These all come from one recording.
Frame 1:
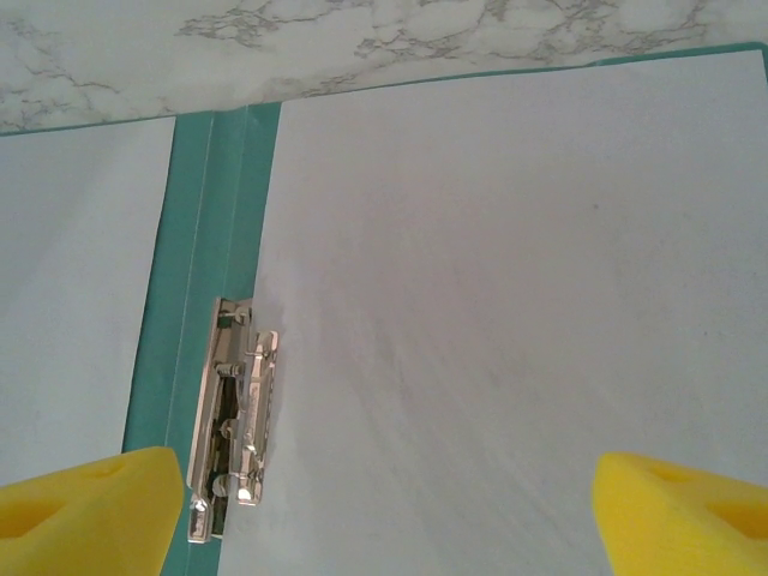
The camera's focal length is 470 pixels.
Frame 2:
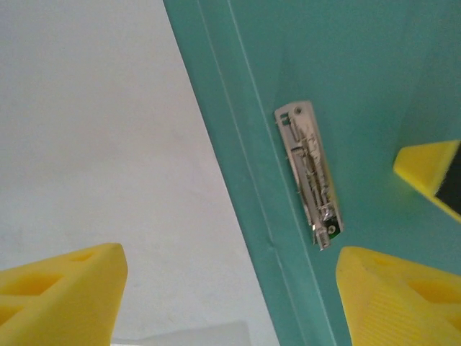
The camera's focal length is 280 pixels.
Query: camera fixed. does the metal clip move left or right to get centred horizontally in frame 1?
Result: Right.
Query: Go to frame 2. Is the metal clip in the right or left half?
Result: Right.
